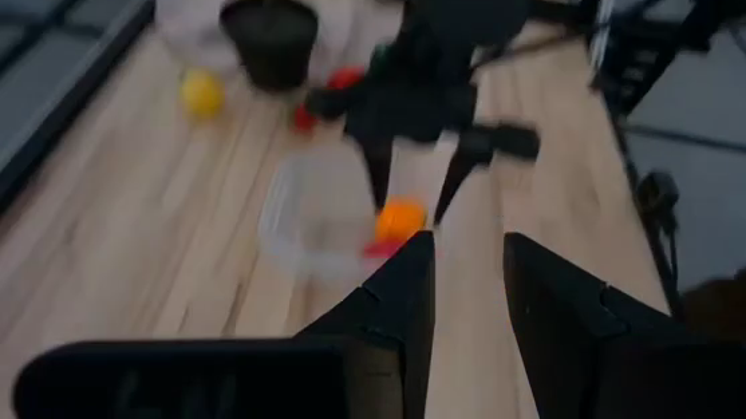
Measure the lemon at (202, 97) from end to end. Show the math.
True size ≈ 6.1 cm
Edges: (202, 70), (202, 118)
Size in the image = 118 − 70 = 48 px
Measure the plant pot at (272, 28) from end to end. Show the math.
True size ≈ 11.3 cm
Edges: (269, 0), (269, 90)
Size in the image = 90 − 0 = 90 px
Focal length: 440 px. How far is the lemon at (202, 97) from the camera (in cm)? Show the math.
Depth = focal length × true size / size in the image = 440 × 6.1 / 48 = 55.9 cm
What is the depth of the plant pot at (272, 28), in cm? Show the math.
Depth = focal length × true size / size in the image = 440 × 11.3 / 90 = 55.2 cm
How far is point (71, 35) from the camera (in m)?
1.730
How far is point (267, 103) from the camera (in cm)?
58.8
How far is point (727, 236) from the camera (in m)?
1.765
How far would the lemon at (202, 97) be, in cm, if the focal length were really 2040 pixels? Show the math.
Depth = focal length × true size / size in the image = 2040 × 6.1 / 48 = 259.2 cm
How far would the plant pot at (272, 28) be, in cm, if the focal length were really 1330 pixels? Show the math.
Depth = focal length × true size / size in the image = 1330 × 11.3 / 90 = 167.0 cm
